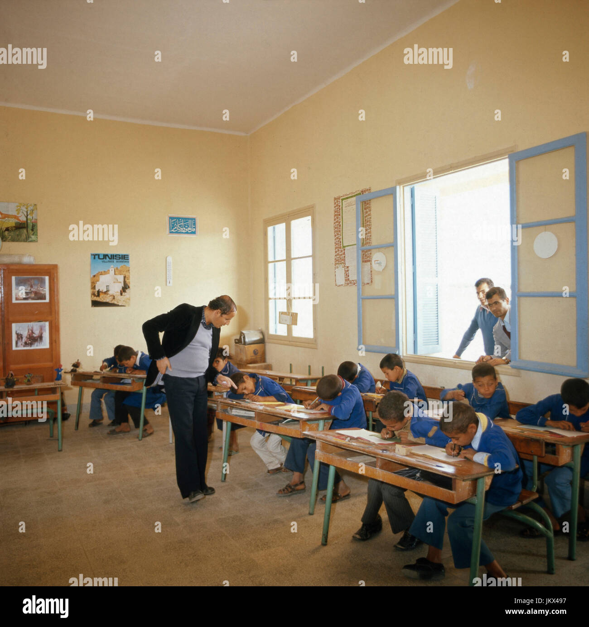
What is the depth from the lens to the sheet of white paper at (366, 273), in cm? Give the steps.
Edges: (365, 262), (366, 284)
True span across the view: about 25.7 cm
Span in the image = sqrt((366 - 365)^2 + (284 - 262)^2) = 22 px
Focal length: about 540 px
Distance from the camera = focal length * true span / span in the image = 540 * 25.7 / 22 = 630.8 cm
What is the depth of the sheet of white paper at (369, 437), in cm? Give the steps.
Edges: (338, 429), (391, 443)
True span across the view: about 34.1 cm
Span in the image = sqrt((391 - 338)^2 + (443 - 429)^2) = 55 px
Distance from the camera = focal length * true span / span in the image = 540 * 34.1 / 55 = 334.8 cm
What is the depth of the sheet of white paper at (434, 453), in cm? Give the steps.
Edges: (411, 446), (461, 459)
True span across the view: about 27.1 cm
Span in the image = sqrt((461 - 411)^2 + (459 - 446)^2) = 52 px
Distance from the camera = focal length * true span / span in the image = 540 * 27.1 / 52 = 281.4 cm
